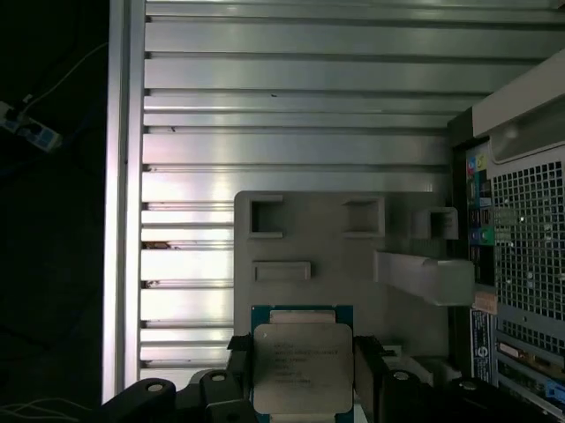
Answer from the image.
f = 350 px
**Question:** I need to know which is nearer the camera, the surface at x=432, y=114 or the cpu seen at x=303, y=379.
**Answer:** The cpu seen at x=303, y=379

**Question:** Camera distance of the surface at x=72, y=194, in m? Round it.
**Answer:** Approx. 1.14 m

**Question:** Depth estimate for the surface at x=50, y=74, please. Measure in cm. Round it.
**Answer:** Approx. 117 cm

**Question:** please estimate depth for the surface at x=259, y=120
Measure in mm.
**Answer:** Approx. 364 mm

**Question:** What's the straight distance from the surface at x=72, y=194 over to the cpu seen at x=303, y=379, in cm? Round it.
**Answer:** Approx. 123 cm

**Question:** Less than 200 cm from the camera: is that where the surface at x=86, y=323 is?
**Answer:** Yes

